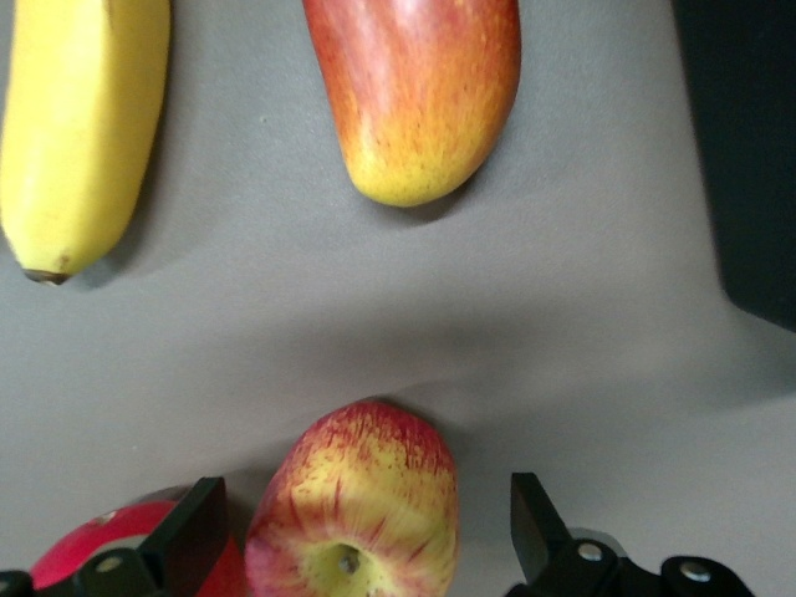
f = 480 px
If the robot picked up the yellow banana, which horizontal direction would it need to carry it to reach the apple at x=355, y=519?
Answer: right
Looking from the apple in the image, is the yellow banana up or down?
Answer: up
